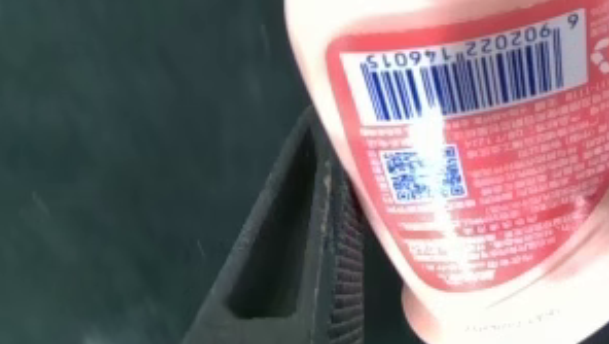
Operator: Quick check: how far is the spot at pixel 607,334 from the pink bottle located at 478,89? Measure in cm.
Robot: 18.9 cm
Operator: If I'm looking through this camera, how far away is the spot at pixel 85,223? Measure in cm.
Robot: 20.6 cm
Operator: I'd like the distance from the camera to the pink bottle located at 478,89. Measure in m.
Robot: 0.079 m
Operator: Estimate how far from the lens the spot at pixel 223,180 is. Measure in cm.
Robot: 20.0 cm
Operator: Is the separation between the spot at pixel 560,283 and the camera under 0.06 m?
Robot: no
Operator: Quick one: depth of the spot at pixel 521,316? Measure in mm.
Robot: 111 mm
